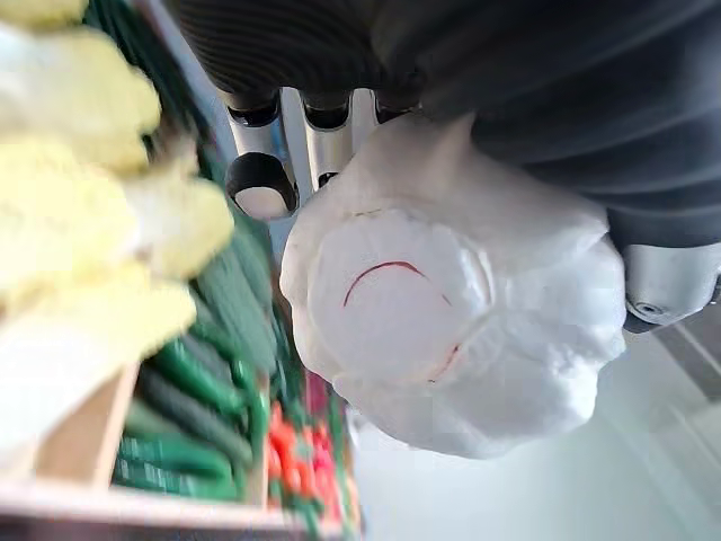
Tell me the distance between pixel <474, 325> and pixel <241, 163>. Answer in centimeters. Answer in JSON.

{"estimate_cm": 10}

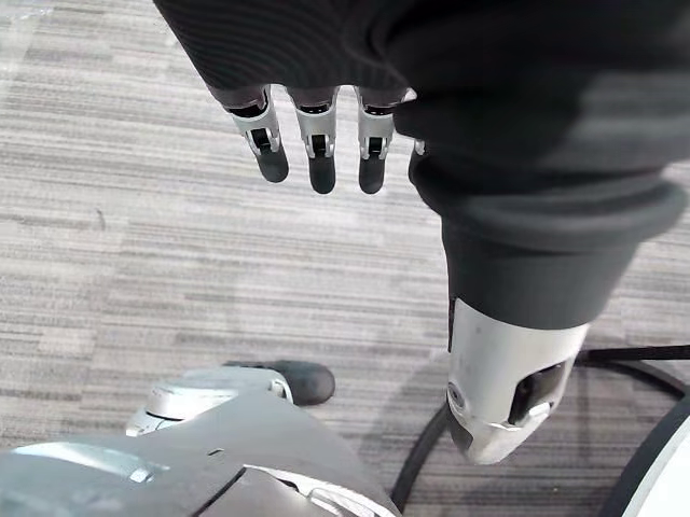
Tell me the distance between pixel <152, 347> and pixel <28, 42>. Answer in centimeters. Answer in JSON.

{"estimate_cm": 69}

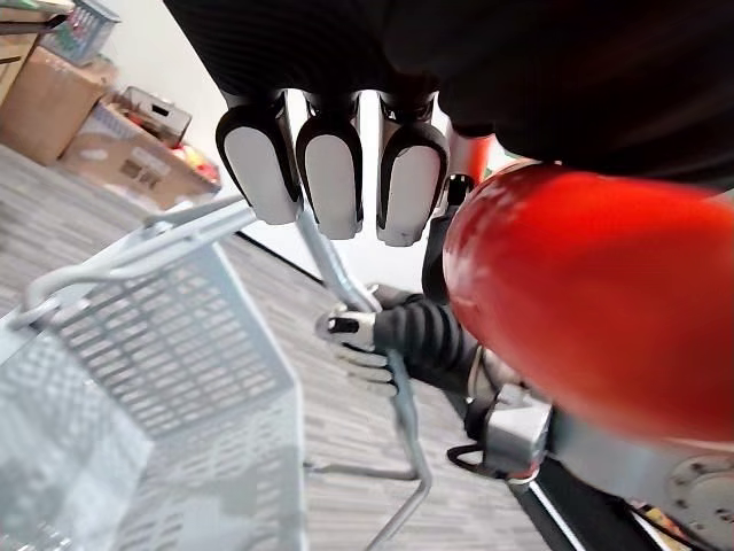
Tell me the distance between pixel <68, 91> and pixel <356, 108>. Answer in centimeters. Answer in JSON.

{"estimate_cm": 183}

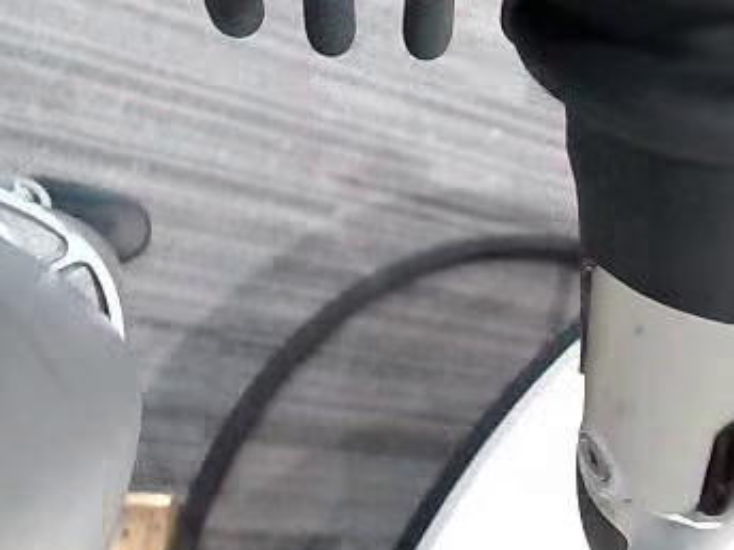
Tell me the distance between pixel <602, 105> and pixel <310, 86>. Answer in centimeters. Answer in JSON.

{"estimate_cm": 59}

